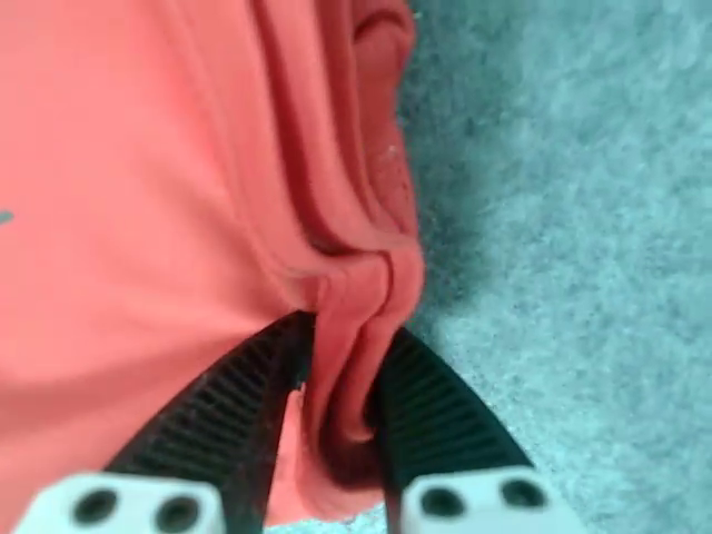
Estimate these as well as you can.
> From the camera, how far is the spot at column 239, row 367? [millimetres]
The camera is 105 millimetres from the spot at column 239, row 367.
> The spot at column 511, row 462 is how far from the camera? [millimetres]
It's about 83 millimetres away.
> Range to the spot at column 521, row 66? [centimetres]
I'd say 9.5 centimetres.
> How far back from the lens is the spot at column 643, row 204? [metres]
Around 0.106 metres.
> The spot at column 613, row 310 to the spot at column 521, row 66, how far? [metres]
Looks like 0.061 metres.
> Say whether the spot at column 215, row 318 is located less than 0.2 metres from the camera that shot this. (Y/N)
Y.
